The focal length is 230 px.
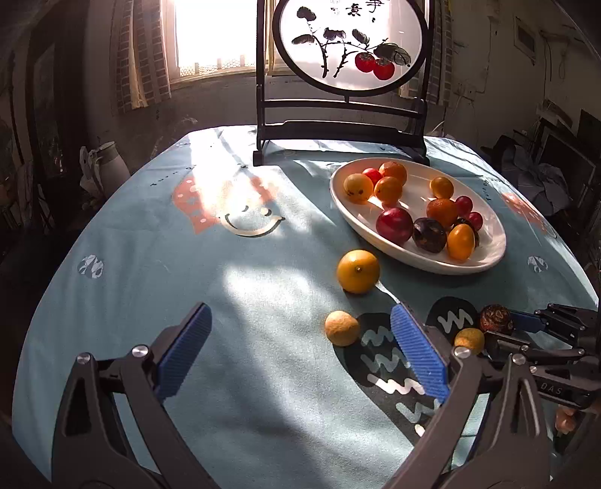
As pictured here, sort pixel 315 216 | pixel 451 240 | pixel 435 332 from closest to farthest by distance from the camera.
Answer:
pixel 435 332 → pixel 451 240 → pixel 315 216

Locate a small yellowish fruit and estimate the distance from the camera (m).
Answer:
(469, 340), 0.140 m

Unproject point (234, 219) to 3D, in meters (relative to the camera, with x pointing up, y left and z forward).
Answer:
(0.023, 0.080, 0.270)

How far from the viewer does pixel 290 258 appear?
0.23m

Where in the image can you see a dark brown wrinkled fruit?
[495, 319]

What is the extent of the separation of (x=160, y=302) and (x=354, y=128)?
0.46m

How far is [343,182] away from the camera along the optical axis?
308 mm

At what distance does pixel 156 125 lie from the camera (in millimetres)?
903

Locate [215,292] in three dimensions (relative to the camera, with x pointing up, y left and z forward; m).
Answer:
(-0.048, 0.076, 0.194)

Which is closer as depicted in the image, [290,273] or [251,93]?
[290,273]

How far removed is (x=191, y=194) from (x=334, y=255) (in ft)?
0.71

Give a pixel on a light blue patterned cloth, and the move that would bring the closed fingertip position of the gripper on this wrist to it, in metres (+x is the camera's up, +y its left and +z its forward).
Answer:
(244,376), offset (-0.064, 0.040, 0.011)

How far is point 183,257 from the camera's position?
218 millimetres

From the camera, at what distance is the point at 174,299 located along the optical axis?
0.599 ft

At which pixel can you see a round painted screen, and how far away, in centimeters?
[342, 124], 43.2 centimeters

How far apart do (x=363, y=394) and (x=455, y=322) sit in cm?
11.1

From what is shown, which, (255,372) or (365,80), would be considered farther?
(365,80)

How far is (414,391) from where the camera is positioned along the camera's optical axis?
13.0 cm

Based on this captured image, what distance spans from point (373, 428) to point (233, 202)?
29.2 cm

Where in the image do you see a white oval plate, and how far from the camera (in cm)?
(485, 248), 23.0 cm

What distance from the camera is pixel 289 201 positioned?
1.004 ft

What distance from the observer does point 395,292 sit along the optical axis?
20.0 centimetres

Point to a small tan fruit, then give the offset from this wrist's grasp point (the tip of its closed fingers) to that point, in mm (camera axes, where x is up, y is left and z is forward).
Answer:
(341, 328), offset (-29, -29, 24)
